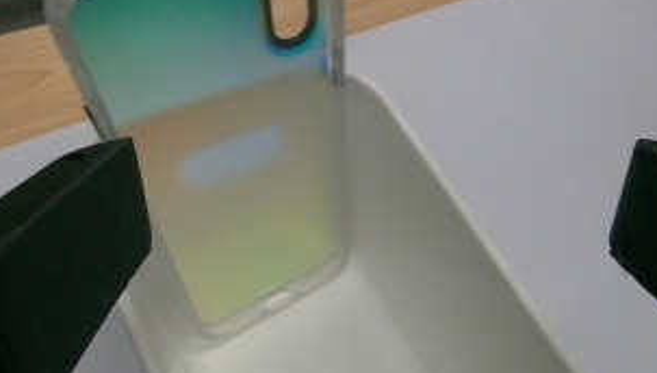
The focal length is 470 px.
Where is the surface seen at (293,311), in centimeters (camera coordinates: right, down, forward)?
(-1.5, 5.6, 21.0)

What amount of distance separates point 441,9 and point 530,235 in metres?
0.175

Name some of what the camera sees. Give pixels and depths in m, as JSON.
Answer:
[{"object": "long white bin", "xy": [454, 293], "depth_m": 0.157}, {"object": "iridescent phone case", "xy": [215, 139], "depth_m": 0.154}]

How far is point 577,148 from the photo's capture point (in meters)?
0.285

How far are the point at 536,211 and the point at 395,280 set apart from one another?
113mm

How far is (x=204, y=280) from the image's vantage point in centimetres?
18.6

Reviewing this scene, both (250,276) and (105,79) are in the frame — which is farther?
(250,276)

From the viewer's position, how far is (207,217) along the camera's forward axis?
0.171 meters

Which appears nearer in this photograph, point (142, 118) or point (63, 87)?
point (142, 118)

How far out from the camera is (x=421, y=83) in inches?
11.57

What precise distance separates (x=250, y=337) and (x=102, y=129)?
11.4 centimetres

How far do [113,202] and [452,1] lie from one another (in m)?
0.353

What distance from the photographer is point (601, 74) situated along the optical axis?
1.058 ft

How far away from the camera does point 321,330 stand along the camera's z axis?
207 mm

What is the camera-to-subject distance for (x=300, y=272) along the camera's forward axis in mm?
214

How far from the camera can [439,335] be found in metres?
0.177

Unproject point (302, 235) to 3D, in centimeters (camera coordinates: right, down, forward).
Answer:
(-1.1, 2.1, 20.3)
